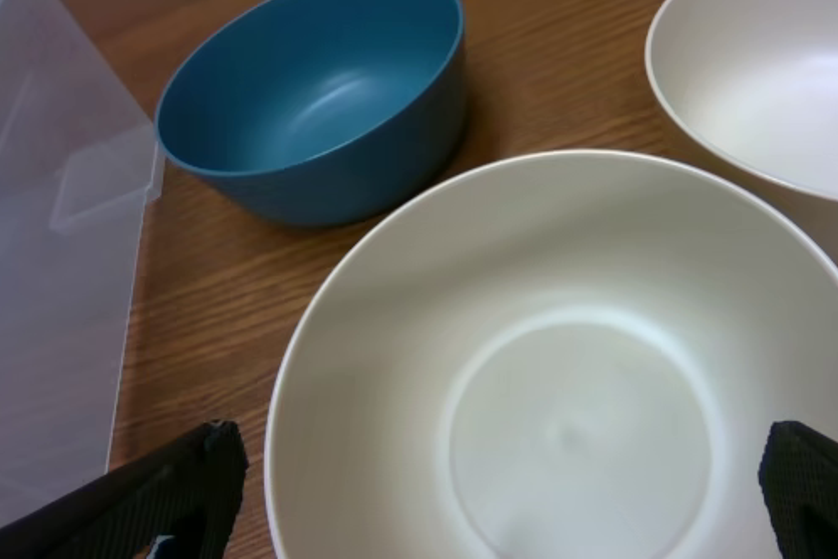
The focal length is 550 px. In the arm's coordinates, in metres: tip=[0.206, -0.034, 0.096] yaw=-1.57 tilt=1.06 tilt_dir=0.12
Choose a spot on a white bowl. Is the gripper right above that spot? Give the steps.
White bowl: pixel (569, 332)
Spot straight below the gripper: (561, 546)
Offset right in the image ≈ 0.008 m
Offset up in the image ≈ 0.079 m
Image right, in the arm's axes = (cos(yaw), sin(yaw)) = (cos(-1.57), sin(-1.57)) = (0.001, -1.000)
Image up, in the arm's axes = (-sin(yaw), cos(yaw)) = (1.000, 0.001)
Move = offset right * image right + offset up * image up = 0.008 * (0.001, -1.000) + 0.079 * (1.000, 0.001) = (0.079, -0.008) m
Target = tip + move = (0.206, -0.034) + (0.079, -0.008) = (0.285, -0.042) m
Length of the move = sqrt(0.079^2 + (-0.008)^2) = 0.079 m
Lined up (within 0.02 m)? 0.079 >= 0.02, so no
